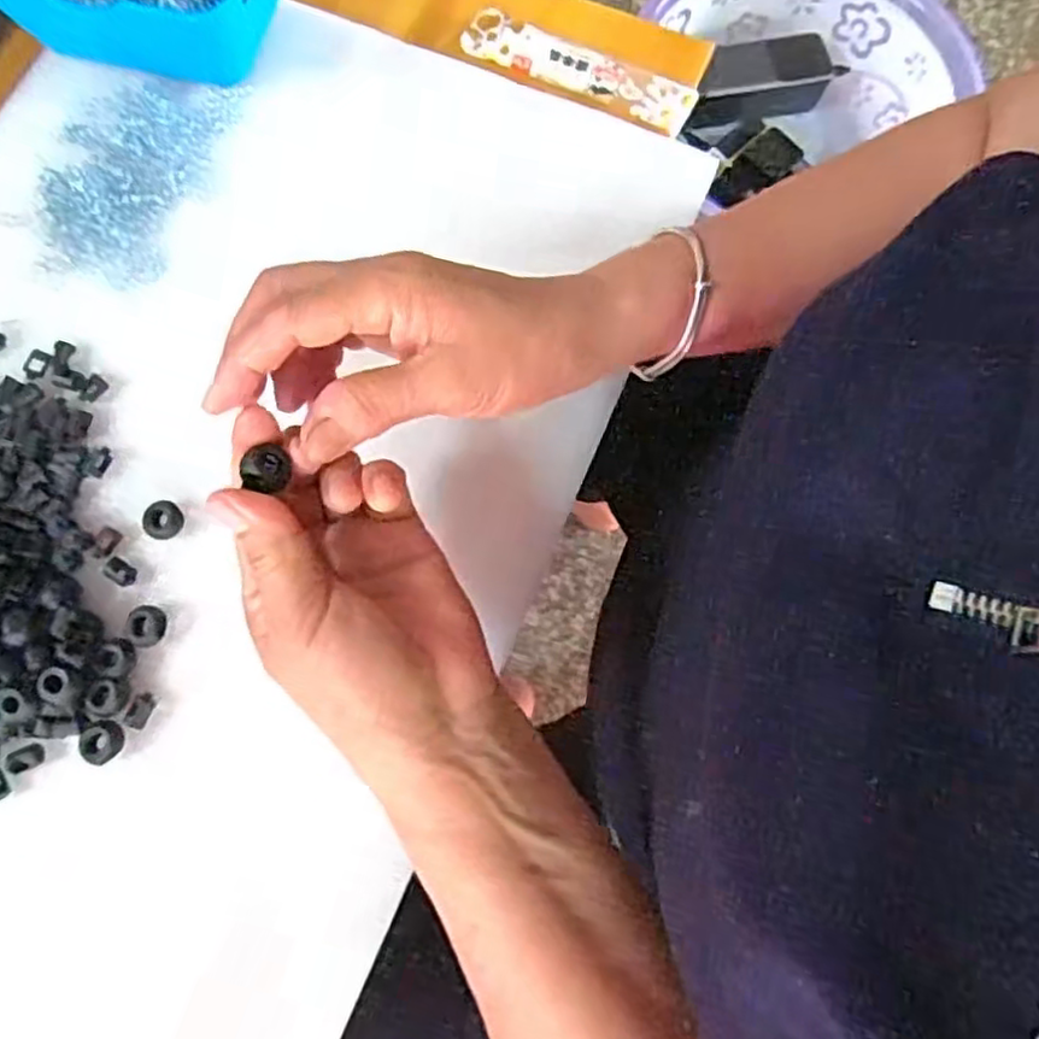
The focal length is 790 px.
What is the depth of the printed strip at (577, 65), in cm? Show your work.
Endpoints: (466, 27), (689, 115)
True size ≈ 13.1 cm
Size in the image = √((689 − 466)² + (115 − 27)²) = 240 px
Depth = focal length × true size / size in the image = 790 × 13.1 / 240 = 43.1 cm
